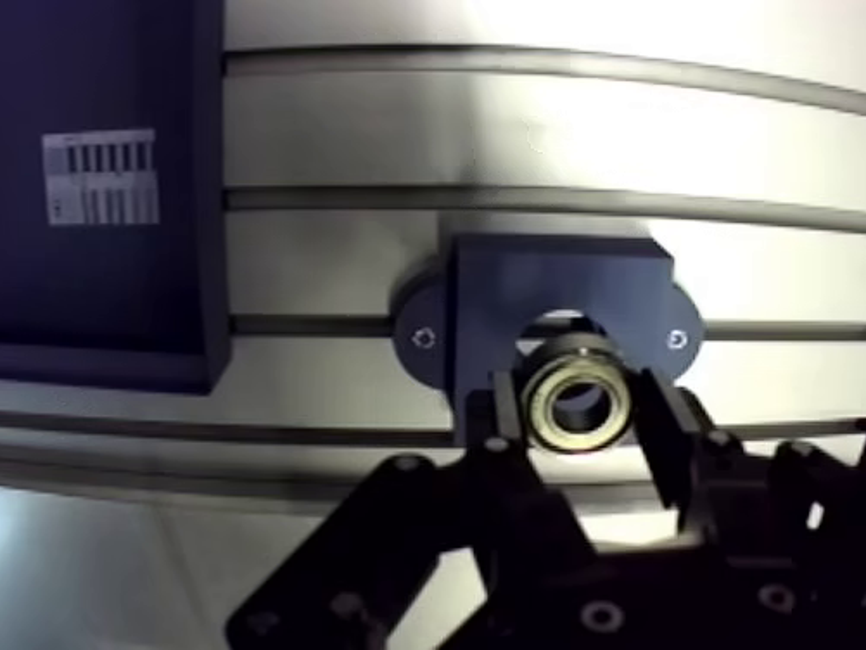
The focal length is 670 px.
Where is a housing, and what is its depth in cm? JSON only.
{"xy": [495, 286], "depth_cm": 22.0}
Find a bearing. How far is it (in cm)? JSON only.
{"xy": [578, 401], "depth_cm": 18.1}
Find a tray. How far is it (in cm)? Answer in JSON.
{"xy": [11, 277], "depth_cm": 22.7}
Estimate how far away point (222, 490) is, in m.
0.274
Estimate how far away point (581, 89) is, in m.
0.218
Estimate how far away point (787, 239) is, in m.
0.242
